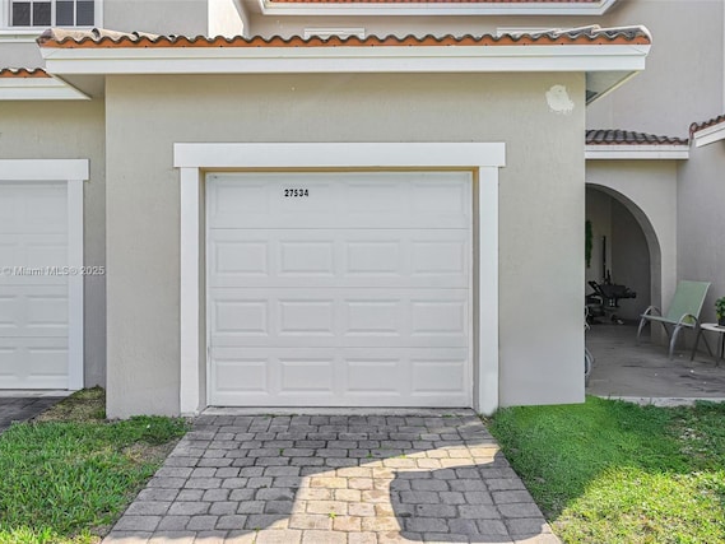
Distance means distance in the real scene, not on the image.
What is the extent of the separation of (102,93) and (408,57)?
3759 mm

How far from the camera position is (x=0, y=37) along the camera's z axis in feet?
28.3

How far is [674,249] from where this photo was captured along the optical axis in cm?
1087

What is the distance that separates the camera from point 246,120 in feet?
20.2

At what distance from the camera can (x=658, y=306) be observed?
36.3ft

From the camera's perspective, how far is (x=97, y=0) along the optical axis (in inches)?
335

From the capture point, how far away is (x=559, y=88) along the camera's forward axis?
616cm

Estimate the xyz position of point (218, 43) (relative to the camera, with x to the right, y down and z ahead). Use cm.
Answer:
(-149, -235, 572)

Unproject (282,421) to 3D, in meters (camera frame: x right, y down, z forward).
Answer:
(-0.88, 1.63, 6.06)

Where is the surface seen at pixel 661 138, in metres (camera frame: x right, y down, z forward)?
(5.58, -2.49, 10.55)

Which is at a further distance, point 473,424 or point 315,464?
point 473,424

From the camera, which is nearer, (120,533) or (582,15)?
(120,533)

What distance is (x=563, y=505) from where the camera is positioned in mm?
4194

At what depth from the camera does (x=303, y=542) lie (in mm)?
3677

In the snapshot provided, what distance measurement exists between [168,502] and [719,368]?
8.25 metres

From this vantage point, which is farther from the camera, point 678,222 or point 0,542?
point 678,222

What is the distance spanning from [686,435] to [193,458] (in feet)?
16.0

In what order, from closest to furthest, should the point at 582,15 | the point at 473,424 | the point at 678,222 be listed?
the point at 473,424 < the point at 678,222 < the point at 582,15

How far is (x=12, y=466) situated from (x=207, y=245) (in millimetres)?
2863

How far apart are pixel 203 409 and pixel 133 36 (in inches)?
162

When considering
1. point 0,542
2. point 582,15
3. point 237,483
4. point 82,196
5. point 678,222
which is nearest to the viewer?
point 0,542

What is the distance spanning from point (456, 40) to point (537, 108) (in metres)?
1.19

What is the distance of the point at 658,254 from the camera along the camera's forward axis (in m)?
11.0
